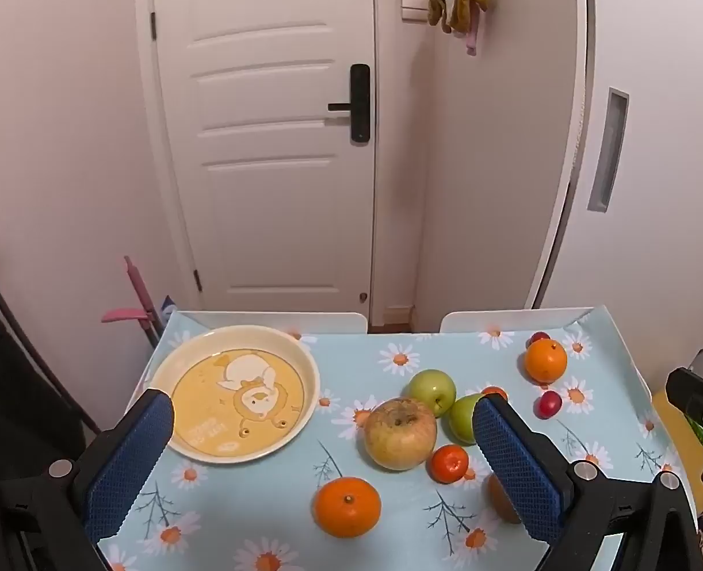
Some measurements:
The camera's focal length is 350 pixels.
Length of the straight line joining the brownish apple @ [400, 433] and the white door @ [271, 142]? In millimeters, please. 1103 millimeters
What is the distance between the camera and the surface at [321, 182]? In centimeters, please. 123.7 centimeters
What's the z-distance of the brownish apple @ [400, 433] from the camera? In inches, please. 11.6 inches
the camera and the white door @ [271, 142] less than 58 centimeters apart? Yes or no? no
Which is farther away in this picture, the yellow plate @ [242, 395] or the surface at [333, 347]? the surface at [333, 347]
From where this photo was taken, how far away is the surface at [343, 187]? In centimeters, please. 124.9 centimeters
